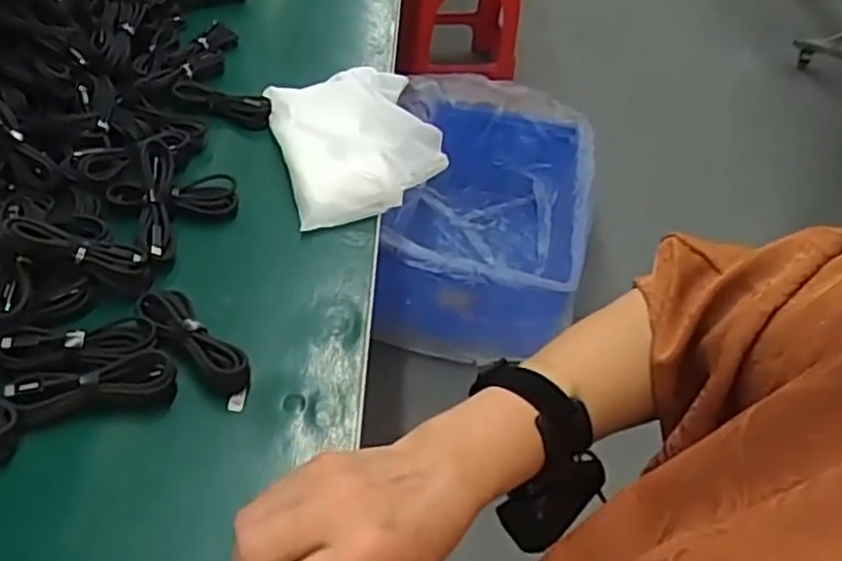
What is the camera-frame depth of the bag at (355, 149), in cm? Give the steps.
Edge pixels: (288, 176), (442, 132)
Real span across the view ≈ 14.9 cm
Span in pixels = sqrt((442 - 288)^2 + (176 - 132)^2) = 160 px
Focal length ≈ 700 px
Distance = focal length * real span / span in pixels = 700 * 14.9 / 160 = 65.2 cm
